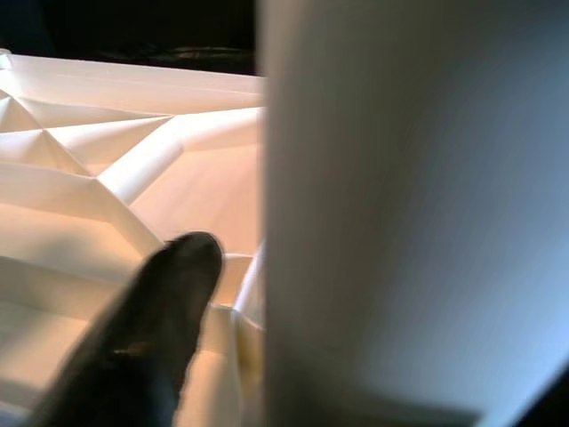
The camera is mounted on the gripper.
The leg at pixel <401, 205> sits 6.4 cm from the camera.
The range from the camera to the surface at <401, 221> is 6.4 cm.
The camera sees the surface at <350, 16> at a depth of 6.7 cm.
